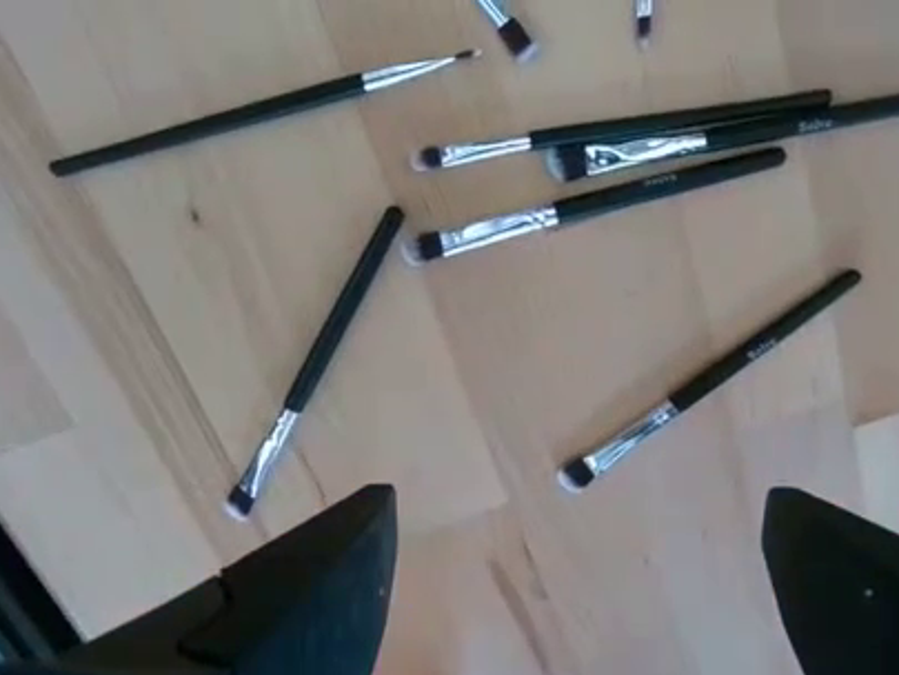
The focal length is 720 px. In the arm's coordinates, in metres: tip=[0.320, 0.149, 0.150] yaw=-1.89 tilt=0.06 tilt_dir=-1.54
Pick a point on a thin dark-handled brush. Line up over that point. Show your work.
Thin dark-handled brush: pixel (591, 465)
Spot straight below the gripper: (525, 297)
Error right in the image ~ 0.027 m
Error up in the image ~ -0.066 m
Image right, in the arm's axes = (cos(yaw), sin(yaw)) = (cos(-1.89), sin(-1.89)) = (-0.314, -0.949)
Image up, in the arm's axes = (-sin(yaw), cos(yaw)) = (0.949, -0.314)
Move = error right * image right + error up * image up = 0.027 * (-0.314, -0.949) + (-0.066) * (0.949, -0.314) = (-0.071, -0.005) m
Goal = tip + move = (0.320, 0.149) + (-0.071, -0.005) = (0.249, 0.144) m
Length of the move = sqrt((-0.071)**2 + (-0.005)**2) = 0.071 m
Lined up already (within 0.02 m)? 0.071 >= 0.02, so no
